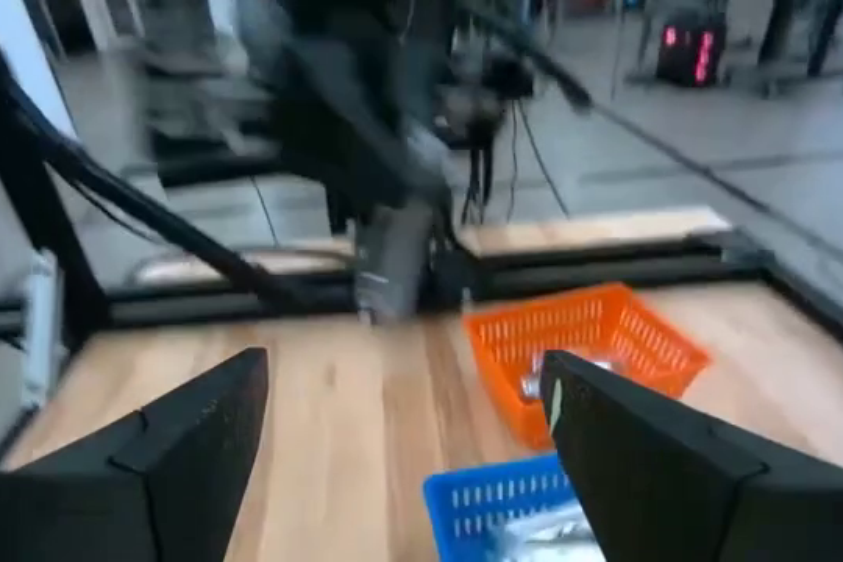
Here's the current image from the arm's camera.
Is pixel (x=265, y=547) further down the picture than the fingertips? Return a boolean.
True.
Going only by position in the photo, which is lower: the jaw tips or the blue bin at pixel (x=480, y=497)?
In the photo, the blue bin at pixel (x=480, y=497) appears lower than the jaw tips.
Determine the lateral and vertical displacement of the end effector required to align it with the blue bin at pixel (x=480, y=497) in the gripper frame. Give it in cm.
Shift it 6.2 cm to the right and 16.8 cm down.
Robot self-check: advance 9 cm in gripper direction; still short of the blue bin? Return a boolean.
true
